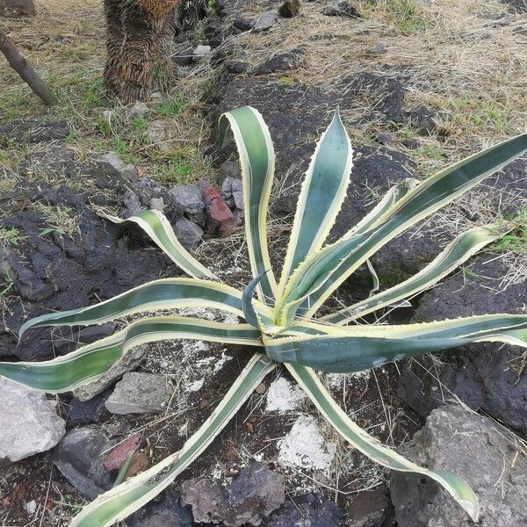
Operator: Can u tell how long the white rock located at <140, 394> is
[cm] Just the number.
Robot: 16
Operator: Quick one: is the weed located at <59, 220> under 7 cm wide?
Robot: No.
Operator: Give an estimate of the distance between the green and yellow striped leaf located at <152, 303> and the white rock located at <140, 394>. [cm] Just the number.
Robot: 24
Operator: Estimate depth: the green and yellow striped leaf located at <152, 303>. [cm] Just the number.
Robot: 176
